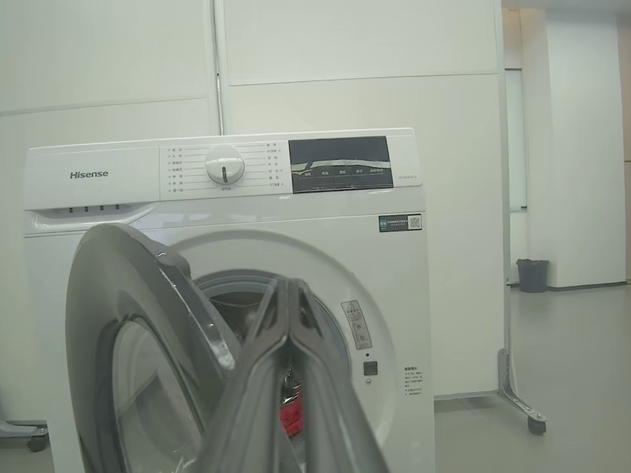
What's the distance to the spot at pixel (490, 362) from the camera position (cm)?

111.2 centimeters

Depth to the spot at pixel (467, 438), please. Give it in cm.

99.2 centimeters

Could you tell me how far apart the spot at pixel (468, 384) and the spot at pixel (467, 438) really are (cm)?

17.2 centimeters

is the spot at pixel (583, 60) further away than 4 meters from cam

no

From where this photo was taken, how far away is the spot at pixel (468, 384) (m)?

1.102 meters

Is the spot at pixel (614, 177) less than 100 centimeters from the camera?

no

